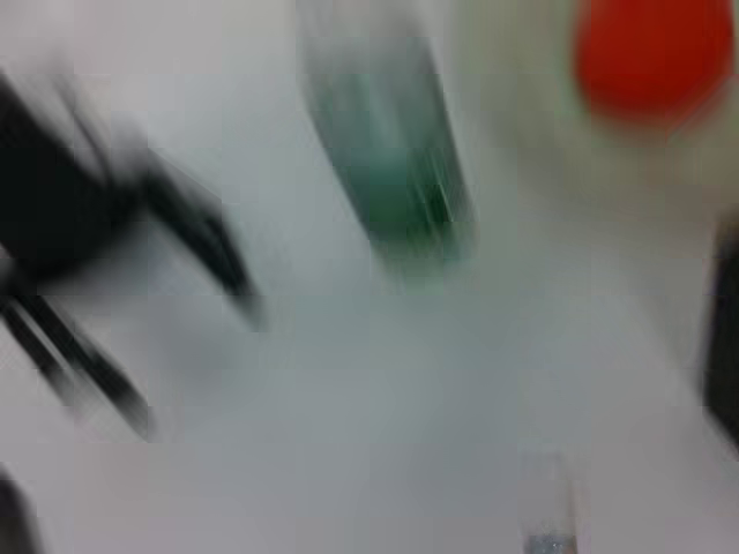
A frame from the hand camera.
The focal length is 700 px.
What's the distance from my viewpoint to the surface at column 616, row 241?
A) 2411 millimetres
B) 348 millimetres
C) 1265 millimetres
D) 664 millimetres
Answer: B)
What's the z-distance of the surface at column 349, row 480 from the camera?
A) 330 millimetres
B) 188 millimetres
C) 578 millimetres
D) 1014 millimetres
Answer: A)
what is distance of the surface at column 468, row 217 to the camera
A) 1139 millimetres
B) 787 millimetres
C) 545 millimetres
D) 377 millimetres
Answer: D)
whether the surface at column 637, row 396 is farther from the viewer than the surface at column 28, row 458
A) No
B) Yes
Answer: A)
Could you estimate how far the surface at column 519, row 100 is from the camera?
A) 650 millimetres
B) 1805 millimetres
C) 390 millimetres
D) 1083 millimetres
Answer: C)
